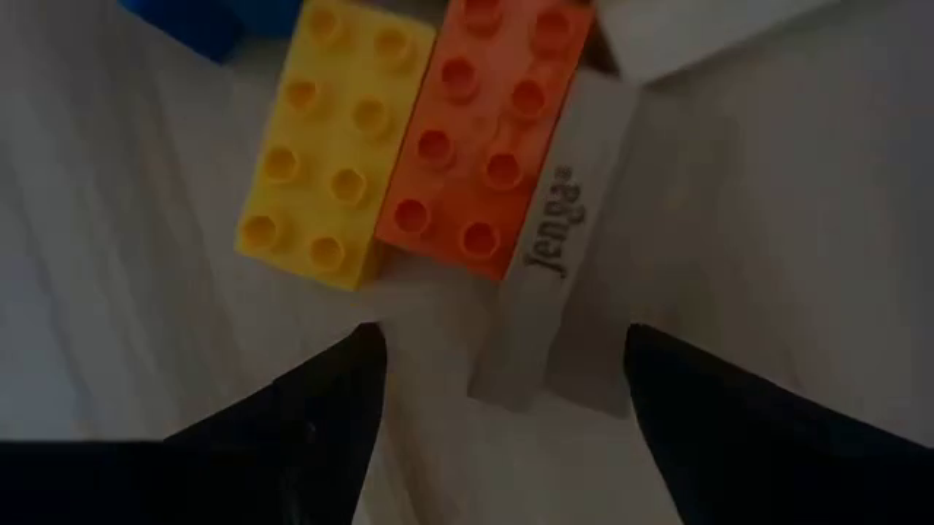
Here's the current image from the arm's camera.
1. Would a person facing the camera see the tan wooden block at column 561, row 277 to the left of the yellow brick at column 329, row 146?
yes
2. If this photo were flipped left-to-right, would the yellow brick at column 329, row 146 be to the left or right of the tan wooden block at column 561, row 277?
right
